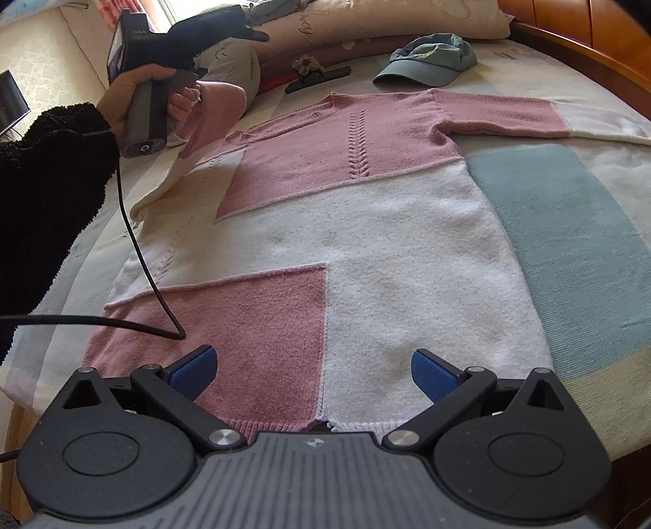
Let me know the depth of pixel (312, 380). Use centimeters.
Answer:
roughly 18.4cm
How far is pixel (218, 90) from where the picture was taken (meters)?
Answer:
roughly 0.342m
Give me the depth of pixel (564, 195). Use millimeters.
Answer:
roughly 196mm
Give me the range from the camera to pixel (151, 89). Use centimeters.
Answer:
roughly 21.9cm
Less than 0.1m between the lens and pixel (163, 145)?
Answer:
no
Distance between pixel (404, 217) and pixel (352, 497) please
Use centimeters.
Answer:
roughly 23.2cm
